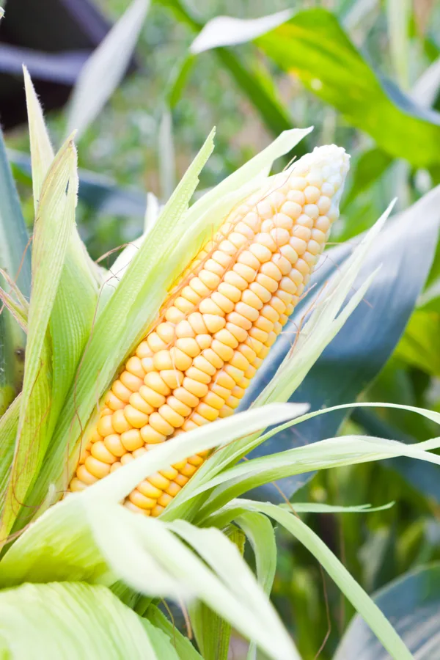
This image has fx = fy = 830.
Width of the corn cob greater than 10 centimetres? (yes/no) Answer: No.
